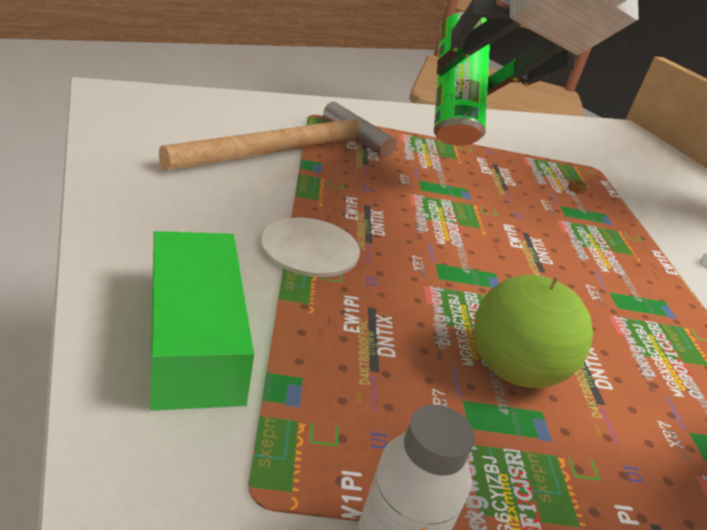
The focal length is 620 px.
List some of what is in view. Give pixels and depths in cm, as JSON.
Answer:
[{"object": "nut", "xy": [577, 186], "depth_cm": 77.5}, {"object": "coaster", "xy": [310, 247], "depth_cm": 55.0}, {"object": "can", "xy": [461, 93], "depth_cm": 62.5}, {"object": "hammer", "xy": [280, 140], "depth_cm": 68.7}]

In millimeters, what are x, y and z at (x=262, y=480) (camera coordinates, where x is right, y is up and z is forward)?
(-51, -121, 351)

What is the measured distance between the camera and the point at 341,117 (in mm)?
778

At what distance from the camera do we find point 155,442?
1.183 ft

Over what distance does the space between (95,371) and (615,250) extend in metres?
0.530

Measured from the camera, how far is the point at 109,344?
0.416 meters

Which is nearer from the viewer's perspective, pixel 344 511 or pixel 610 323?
pixel 344 511

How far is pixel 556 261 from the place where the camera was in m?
0.625

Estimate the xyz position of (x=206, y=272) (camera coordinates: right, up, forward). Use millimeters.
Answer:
(-100, -5, 425)

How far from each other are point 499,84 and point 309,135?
0.215m

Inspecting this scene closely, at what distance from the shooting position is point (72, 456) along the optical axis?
0.343 meters

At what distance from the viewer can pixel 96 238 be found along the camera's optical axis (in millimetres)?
510

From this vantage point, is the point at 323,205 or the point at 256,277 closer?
the point at 256,277

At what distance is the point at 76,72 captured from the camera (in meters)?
2.350

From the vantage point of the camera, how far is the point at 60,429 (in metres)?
0.355

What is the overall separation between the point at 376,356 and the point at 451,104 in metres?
0.294

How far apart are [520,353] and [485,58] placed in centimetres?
35.8

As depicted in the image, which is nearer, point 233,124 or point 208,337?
point 208,337
